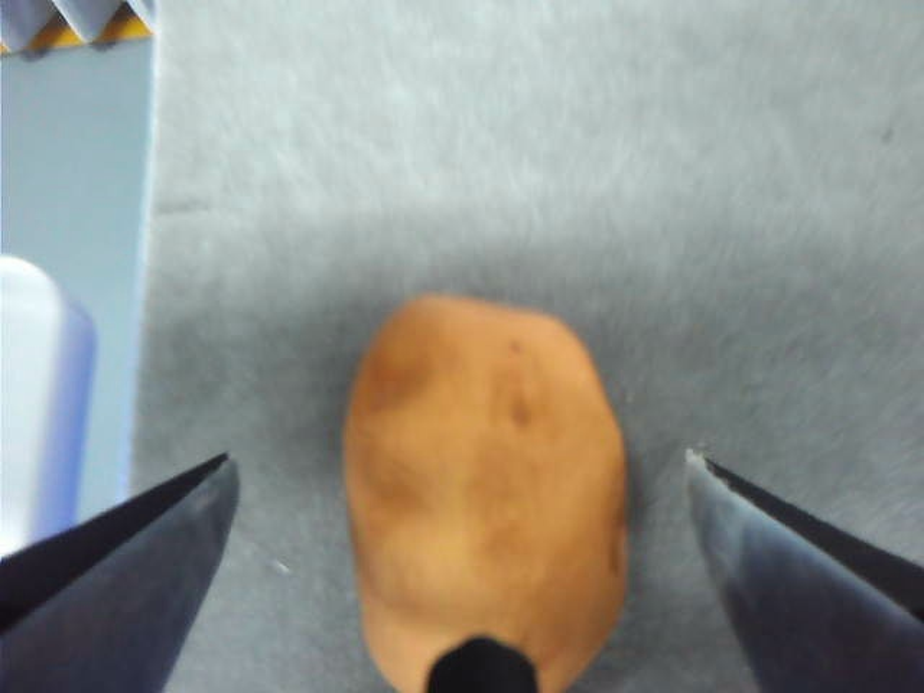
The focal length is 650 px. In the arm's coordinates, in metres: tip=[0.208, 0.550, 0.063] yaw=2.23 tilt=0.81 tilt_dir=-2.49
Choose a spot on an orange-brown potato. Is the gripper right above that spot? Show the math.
Orange-brown potato: pixel (477, 419)
Where the gripper would land: (472, 470)
Gap right in the image ≈ 0.000 m
Gap up in the image ≈ 0.005 m
Image right, in the arm's axes = (cos(yaw), sin(yaw)) = (cos(2.23), sin(2.23)) = (-0.612, 0.790)
Image up, in the arm's axes = (-sin(yaw), cos(yaw)) = (-0.790, -0.612)
Move = gap right × image right + gap up × image up = 0.000 × (-0.612, 0.790) + 0.005 × (-0.790, -0.612) = (-0.004, -0.003) m
Goal = tip + move = (0.208, 0.550) + (-0.004, -0.003) = (0.204, 0.547) m
Length of the move = √((-0.004)² + (-0.003)²) = 0.005 m
Lined up (within 0.02 m)? 0.005 < 0.02, so yes
